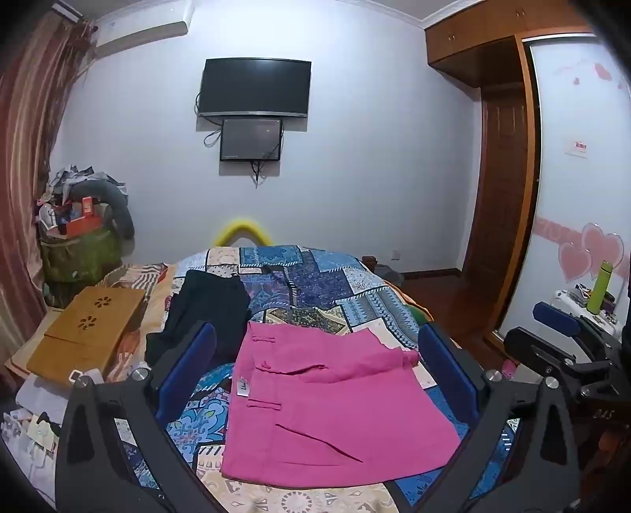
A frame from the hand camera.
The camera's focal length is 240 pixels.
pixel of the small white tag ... (241, 389)
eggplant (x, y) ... Eggplant not visible
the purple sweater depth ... Purple sweater not visible
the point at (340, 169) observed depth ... 1.69 m
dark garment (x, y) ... (205, 312)
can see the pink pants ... Yes
